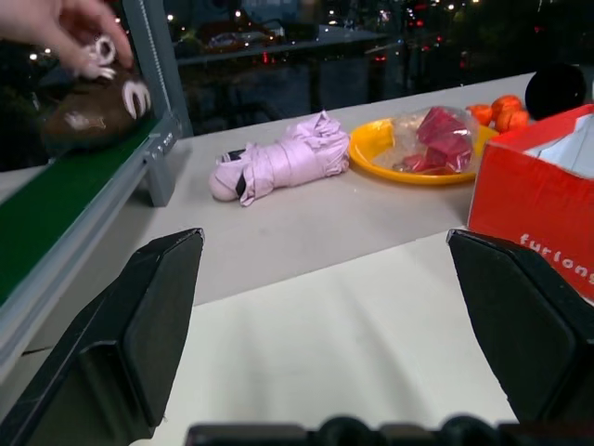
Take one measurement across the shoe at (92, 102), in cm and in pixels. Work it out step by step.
Actual span: about 12.3 cm
Edge pixels: (44, 141), (131, 72)
Span in pixels = sqrt((131 - 44)^2 + (141 - 72)^2) = 111 px
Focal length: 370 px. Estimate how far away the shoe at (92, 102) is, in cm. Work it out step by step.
Depth = focal length * actual span / span in pixels = 370 * 12.3 / 111 = 41.0 cm
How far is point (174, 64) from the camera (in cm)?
72.9
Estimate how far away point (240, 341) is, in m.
0.244
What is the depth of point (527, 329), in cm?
7.1
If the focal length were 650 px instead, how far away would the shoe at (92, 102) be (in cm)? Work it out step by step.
Depth = focal length * actual span / span in pixels = 650 * 12.3 / 111 = 72.0 cm
